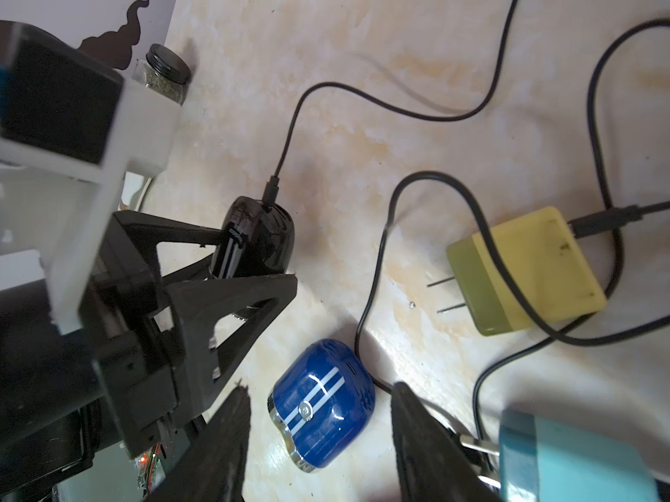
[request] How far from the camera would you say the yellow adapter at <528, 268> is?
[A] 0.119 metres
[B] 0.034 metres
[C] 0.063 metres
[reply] A
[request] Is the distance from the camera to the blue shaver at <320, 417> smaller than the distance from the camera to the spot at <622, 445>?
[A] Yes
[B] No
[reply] B
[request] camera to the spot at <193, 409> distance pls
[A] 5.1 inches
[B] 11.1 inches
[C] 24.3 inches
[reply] A
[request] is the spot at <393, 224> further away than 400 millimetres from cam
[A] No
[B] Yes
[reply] A
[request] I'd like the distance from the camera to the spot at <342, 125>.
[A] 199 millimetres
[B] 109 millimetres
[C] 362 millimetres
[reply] A
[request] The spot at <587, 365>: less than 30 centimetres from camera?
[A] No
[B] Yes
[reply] B
